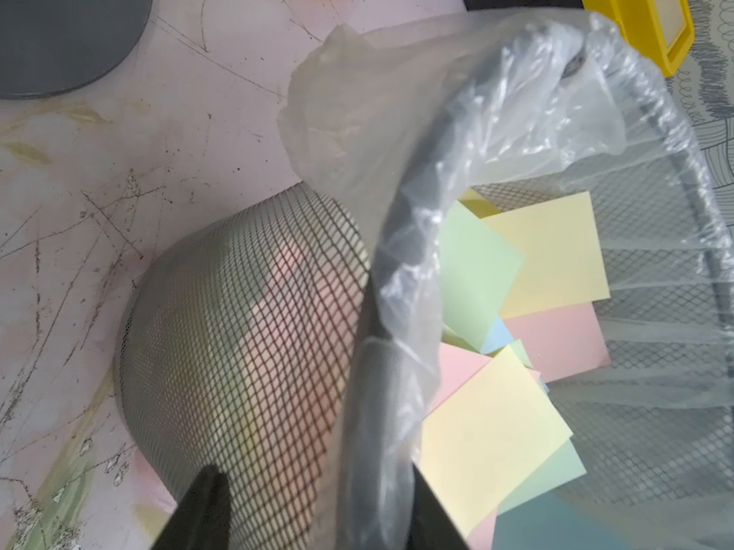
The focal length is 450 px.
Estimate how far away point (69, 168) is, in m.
0.287
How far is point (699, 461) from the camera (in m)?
0.203
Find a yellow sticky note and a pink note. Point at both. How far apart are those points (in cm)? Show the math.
Yellow sticky note: at (550, 231), depth ≈ 21.3 cm
Pink note: at (560, 335), depth ≈ 22.9 cm
Offset across the image ≈ 5.2 cm
Depth offset = 22.9 - 21.3 = 1.6 cm
Total distance = sqrt(offset across the image^2 + depth offset^2) = sqrt(5.2^2 + 1.6^2) = 5.4 cm
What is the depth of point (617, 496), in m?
0.221
